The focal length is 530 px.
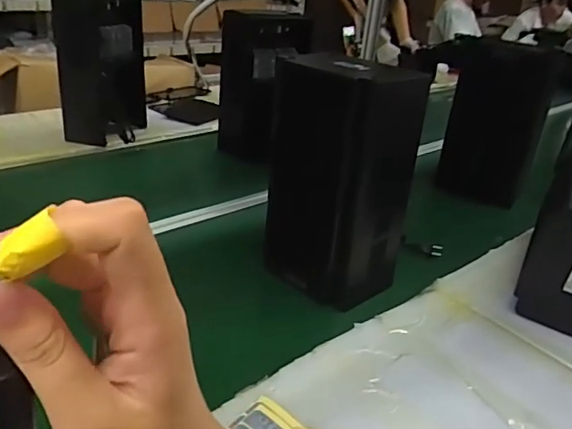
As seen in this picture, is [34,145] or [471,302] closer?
[471,302]

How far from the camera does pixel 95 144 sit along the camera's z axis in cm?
130.6

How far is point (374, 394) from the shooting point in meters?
0.644

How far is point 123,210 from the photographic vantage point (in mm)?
165

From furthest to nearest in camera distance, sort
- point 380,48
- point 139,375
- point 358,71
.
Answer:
point 380,48 > point 358,71 > point 139,375

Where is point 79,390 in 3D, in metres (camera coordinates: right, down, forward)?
(-0.066, 0.056, 0.169)

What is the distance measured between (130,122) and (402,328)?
0.905 meters

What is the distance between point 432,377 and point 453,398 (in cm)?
3.7

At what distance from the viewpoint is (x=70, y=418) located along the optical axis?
0.553 feet

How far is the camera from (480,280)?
34.42 inches

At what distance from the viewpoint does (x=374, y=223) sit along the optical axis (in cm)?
76.0

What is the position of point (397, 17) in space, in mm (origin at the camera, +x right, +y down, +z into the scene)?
(497, -881, 2363)

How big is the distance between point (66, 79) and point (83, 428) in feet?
4.126

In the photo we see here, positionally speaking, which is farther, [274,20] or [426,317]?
[274,20]

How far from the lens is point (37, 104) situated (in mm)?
1573

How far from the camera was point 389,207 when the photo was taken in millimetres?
764

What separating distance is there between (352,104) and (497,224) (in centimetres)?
73.9

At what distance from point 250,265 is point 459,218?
66.2 centimetres

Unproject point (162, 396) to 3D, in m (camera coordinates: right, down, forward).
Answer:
(-0.042, 0.063, 0.182)

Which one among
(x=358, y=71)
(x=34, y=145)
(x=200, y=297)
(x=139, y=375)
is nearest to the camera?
(x=139, y=375)

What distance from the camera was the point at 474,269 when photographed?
908 mm

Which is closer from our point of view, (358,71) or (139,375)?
(139,375)

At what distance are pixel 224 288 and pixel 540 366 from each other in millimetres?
488
